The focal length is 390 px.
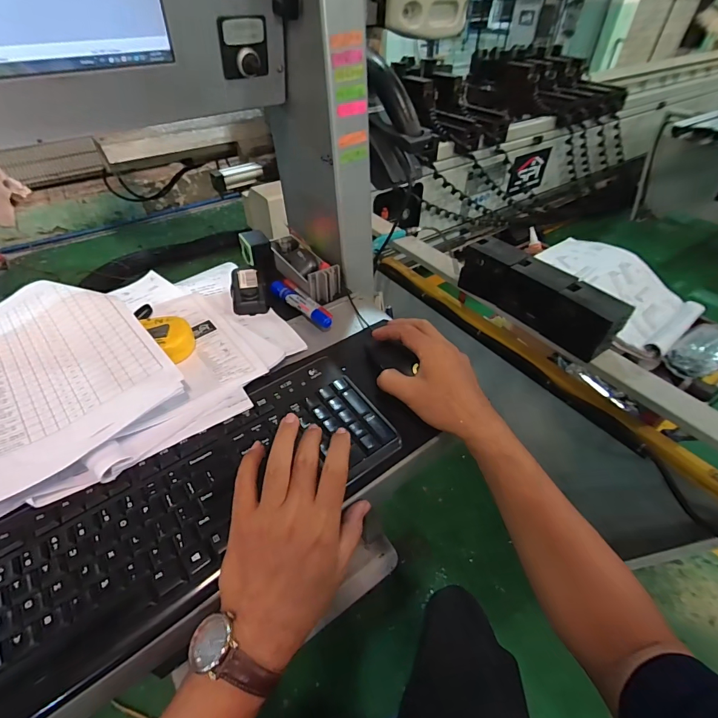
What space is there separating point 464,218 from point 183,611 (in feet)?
8.649

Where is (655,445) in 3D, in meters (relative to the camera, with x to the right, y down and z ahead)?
(0.676, 0.198, 0.886)

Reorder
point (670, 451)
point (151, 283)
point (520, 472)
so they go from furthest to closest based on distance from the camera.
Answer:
point (670, 451), point (151, 283), point (520, 472)

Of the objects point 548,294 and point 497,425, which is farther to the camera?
point 548,294

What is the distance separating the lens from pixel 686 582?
1216 millimetres

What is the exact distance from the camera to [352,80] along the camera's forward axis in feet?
1.580

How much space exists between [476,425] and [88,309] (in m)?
0.469

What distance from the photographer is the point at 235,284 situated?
57.1cm

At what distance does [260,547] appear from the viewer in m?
0.297

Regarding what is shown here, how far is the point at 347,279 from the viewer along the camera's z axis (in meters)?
0.630

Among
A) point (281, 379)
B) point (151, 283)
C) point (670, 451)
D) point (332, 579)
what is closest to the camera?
point (332, 579)

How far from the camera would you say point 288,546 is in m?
0.296

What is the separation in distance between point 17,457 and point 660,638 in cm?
57.6

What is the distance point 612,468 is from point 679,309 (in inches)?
18.42

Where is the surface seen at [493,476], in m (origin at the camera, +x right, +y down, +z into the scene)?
(0.133, 0.116, 0.384)

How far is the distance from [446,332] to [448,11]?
3.877ft

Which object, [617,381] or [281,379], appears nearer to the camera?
[281,379]

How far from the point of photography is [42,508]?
331 mm

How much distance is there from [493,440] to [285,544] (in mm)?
209

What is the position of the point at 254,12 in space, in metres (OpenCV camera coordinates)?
(-0.120, -0.399, 0.447)

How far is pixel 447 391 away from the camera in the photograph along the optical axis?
0.388 m

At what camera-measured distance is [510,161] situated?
2521mm

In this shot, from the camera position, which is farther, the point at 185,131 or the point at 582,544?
the point at 185,131
